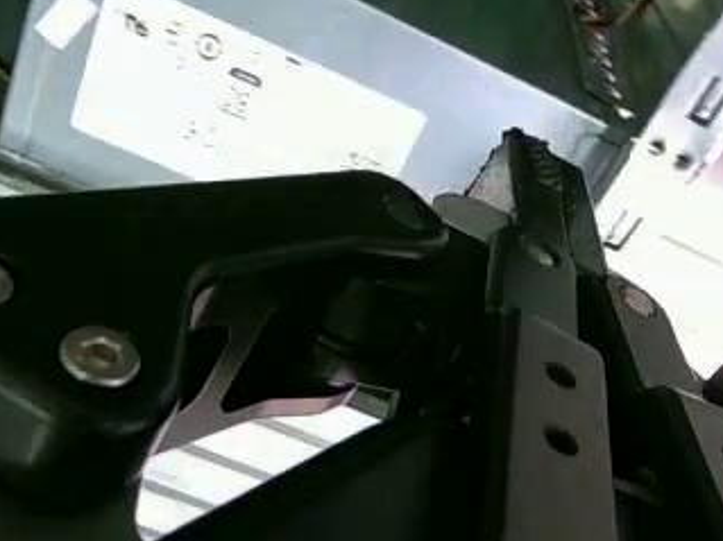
Query: Judging by depth only, is the surface at [100, 365] nearer to the viewer than the surface at [520, 213]?
Result: yes
Query: Judging by depth only, is the surface at [418, 465] nearer to the viewer than the surface at [683, 166]?
Result: yes
Query: Judging by depth only, is the surface at [325, 288] nearer to the viewer than the surface at [157, 306]?
Result: no
Query: How far away from the viewer does the surface at [574, 363] sit?
Result: about 0.098 meters
Query: Tell me how far it is between the surface at [325, 288] and the surface at [100, 365].
Result: about 0.037 meters
